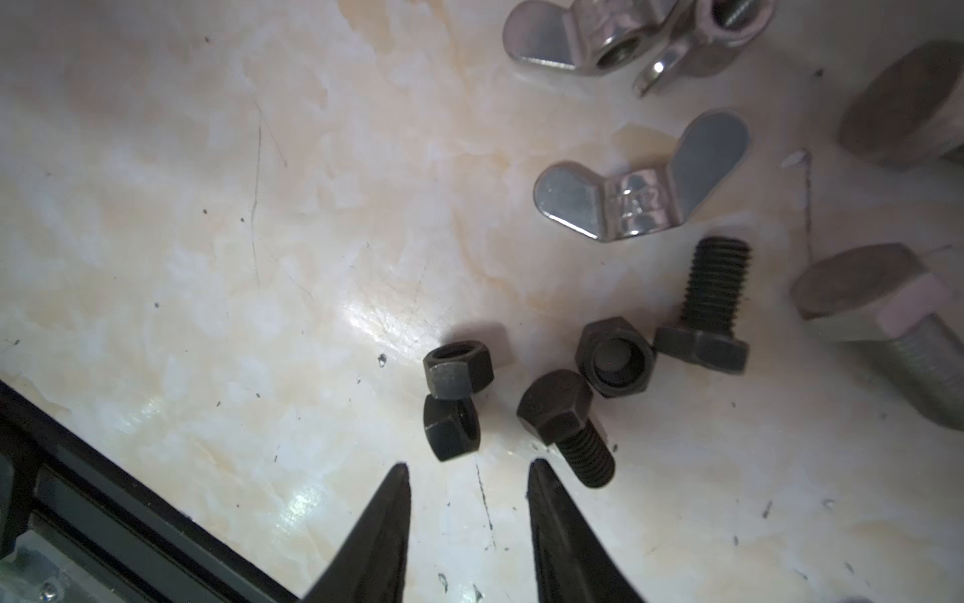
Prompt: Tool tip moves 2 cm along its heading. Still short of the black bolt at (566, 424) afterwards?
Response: No

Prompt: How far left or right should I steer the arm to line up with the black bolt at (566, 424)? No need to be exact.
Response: 1 in to the right

